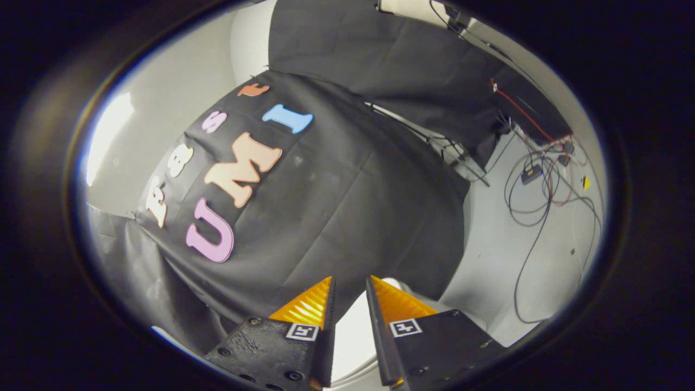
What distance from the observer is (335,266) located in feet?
1.946

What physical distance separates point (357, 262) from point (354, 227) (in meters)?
0.150

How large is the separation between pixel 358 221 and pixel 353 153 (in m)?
0.319

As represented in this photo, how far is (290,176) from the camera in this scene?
696 millimetres

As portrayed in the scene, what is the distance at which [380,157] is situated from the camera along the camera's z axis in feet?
2.312

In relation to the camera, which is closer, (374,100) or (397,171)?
(397,171)

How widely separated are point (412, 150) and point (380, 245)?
20.43 inches

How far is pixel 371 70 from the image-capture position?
2.425ft

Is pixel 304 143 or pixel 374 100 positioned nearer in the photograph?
pixel 304 143

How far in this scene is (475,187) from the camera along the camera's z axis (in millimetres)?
758

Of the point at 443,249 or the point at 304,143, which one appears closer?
the point at 443,249

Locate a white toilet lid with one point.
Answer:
(350, 331)

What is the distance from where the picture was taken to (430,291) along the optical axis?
0.542m

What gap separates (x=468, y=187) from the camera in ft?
2.609

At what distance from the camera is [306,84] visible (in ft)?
2.773

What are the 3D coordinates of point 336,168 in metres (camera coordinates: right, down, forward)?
(-0.065, -0.145, 0.697)

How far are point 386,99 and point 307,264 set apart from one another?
1097 mm

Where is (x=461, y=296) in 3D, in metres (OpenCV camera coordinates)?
(0.357, 0.367, 0.399)
